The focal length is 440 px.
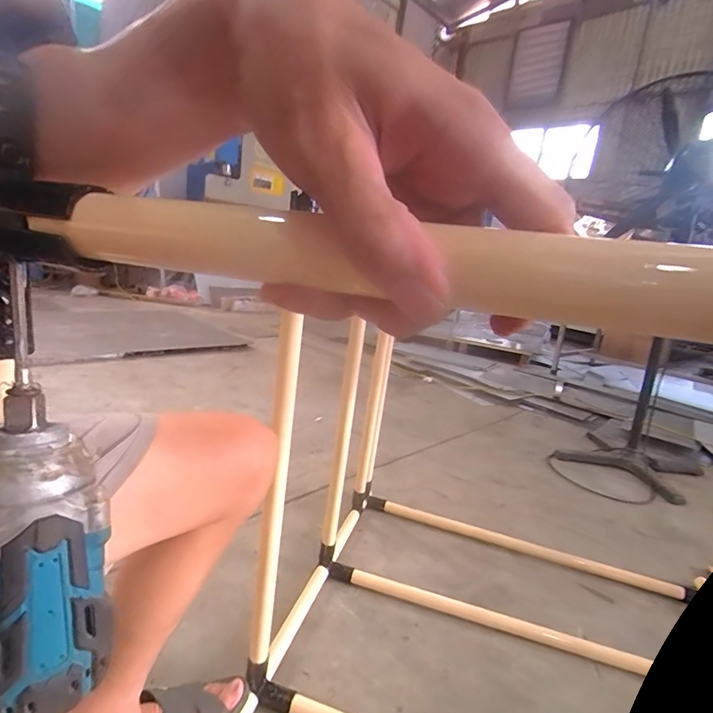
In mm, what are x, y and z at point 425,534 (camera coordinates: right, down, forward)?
(179, 463, 1144)

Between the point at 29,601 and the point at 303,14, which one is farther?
the point at 29,601

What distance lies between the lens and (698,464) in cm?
183.0

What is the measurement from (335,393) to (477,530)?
113.6 centimetres

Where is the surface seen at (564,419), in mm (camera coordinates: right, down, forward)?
(1067, 322, 2252)

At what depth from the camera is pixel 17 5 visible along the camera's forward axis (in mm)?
190

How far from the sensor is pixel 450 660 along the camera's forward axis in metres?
0.783

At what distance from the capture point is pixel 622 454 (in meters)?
1.727

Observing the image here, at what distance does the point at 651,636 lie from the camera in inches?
35.87

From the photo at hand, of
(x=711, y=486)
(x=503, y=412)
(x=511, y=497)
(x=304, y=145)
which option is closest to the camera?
(x=304, y=145)

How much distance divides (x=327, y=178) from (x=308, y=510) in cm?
119.1

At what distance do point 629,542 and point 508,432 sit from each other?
715mm

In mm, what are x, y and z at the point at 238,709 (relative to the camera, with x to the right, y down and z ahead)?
(-167, 499, 622)

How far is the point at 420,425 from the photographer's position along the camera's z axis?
1890mm

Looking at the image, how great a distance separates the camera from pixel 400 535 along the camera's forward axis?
3.697 ft

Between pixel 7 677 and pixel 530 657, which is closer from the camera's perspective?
pixel 7 677

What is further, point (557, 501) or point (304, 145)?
point (557, 501)

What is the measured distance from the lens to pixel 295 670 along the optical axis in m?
0.742

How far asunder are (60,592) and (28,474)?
55mm

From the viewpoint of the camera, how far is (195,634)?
30.40 inches

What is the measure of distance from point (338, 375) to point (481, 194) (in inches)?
84.92

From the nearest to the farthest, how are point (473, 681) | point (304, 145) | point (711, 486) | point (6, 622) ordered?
point (304, 145)
point (6, 622)
point (473, 681)
point (711, 486)

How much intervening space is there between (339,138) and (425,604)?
3.150 ft
